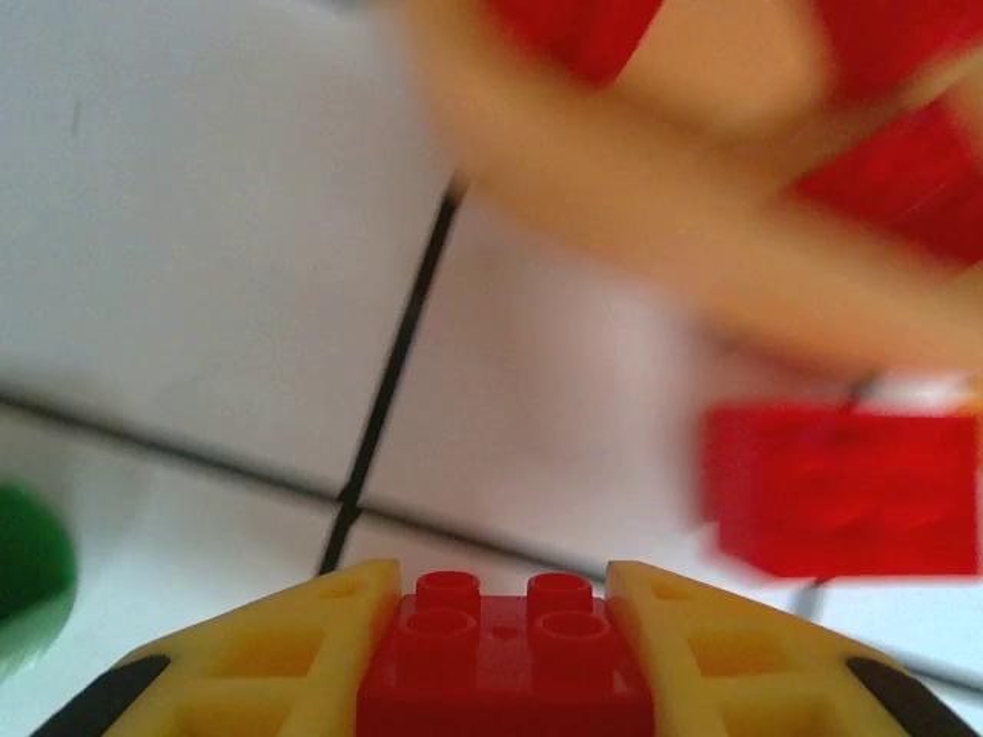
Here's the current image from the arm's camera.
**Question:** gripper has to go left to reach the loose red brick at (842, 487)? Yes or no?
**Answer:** no

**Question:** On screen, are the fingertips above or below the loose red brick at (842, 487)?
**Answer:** below

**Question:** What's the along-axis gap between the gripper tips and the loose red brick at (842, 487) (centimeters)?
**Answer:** 2.1

